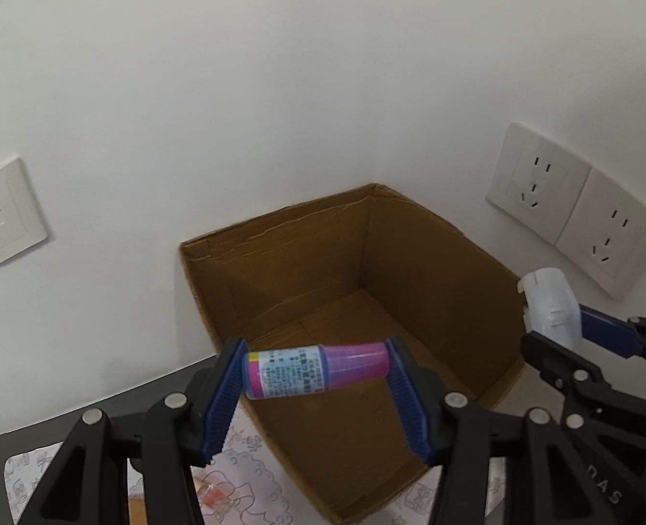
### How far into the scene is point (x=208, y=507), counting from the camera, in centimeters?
25.1

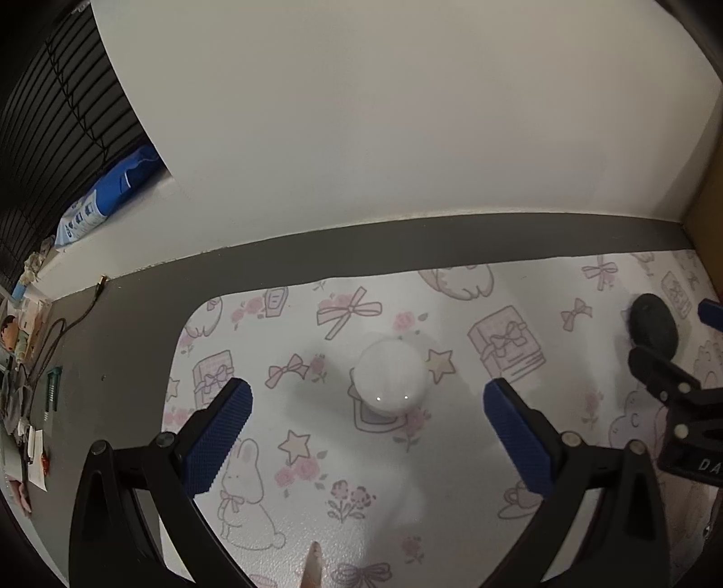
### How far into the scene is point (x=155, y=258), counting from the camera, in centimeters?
22.5

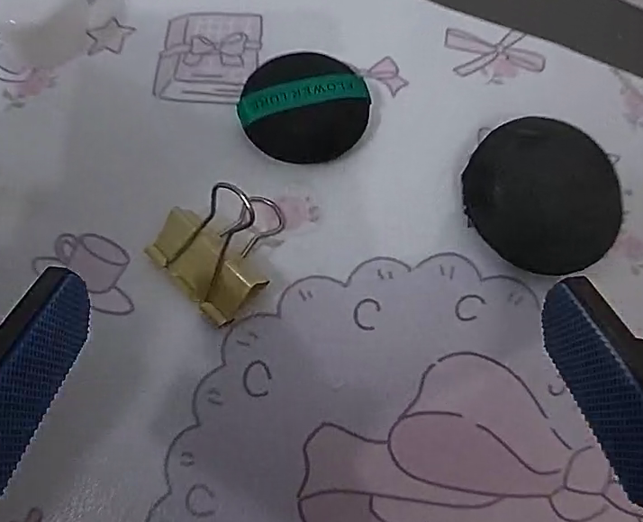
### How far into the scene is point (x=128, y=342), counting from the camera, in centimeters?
15.0

